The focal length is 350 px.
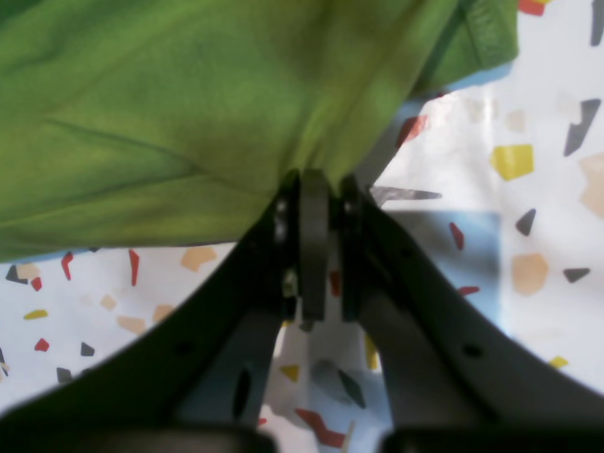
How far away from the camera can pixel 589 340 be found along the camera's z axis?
0.097 metres

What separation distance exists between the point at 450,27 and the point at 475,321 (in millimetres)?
81

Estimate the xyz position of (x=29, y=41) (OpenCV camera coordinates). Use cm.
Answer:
(-9.2, -6.3, 12.3)

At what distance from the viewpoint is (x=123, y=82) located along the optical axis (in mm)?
115

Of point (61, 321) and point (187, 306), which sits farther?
point (61, 321)

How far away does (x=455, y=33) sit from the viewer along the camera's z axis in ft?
0.309

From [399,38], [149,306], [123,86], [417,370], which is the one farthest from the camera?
[149,306]

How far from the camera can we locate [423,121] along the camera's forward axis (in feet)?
0.336

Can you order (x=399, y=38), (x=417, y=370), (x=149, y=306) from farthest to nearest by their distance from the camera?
(x=149, y=306) > (x=399, y=38) > (x=417, y=370)

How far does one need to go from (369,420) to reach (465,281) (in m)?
0.060

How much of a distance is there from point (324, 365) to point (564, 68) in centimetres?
11.8

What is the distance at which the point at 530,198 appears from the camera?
9.7 cm

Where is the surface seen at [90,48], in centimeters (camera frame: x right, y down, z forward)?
(-7.0, -5.9, 11.9)

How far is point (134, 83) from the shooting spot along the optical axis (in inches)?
4.50

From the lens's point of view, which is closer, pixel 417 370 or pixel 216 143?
pixel 417 370

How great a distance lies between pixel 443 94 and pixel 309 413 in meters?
0.117

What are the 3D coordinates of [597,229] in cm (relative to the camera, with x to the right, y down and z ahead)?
(8.5, 0.1, 9.3)

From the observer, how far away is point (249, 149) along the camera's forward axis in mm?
110

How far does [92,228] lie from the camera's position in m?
0.128

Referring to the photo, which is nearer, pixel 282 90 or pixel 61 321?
pixel 282 90

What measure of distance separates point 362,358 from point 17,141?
145 mm

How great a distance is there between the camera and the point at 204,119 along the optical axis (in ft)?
0.361
